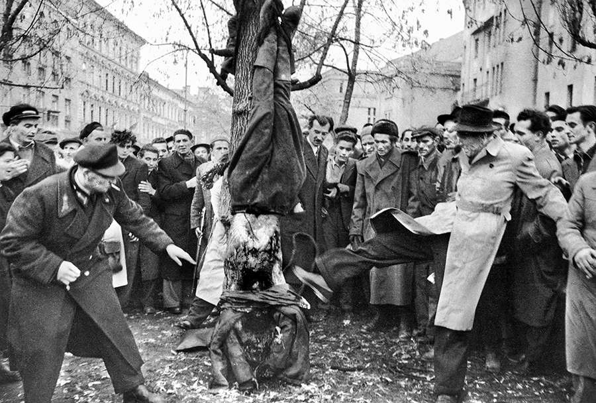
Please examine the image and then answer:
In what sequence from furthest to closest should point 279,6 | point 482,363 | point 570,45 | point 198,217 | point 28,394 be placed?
point 570,45
point 198,217
point 482,363
point 279,6
point 28,394

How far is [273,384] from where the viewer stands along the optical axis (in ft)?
16.2

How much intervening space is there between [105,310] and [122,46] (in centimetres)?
987

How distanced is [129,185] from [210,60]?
4105 millimetres

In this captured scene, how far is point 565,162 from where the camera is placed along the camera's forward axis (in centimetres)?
582

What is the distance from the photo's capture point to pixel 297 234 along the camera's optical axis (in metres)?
5.69

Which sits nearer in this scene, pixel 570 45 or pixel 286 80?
pixel 286 80

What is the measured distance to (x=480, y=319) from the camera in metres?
5.55

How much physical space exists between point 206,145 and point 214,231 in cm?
332

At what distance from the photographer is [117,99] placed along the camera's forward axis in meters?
57.2

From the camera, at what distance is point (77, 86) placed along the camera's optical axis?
1924 inches

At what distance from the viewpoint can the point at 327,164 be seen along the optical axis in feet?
25.2

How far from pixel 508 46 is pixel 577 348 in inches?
1394

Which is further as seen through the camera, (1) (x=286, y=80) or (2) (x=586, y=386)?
(1) (x=286, y=80)

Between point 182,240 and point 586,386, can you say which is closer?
point 586,386

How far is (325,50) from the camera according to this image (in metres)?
13.1

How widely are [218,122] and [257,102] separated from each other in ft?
116

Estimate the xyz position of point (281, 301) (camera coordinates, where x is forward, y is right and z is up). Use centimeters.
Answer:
(490, -14, -84)

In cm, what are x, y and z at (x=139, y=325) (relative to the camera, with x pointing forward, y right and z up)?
(721, -195, -153)

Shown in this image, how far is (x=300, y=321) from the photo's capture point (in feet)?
16.3

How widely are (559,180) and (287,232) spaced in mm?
3050

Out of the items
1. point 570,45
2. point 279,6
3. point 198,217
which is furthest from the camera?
point 570,45

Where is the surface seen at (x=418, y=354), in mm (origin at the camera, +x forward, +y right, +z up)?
(6051, 1248, -1584)
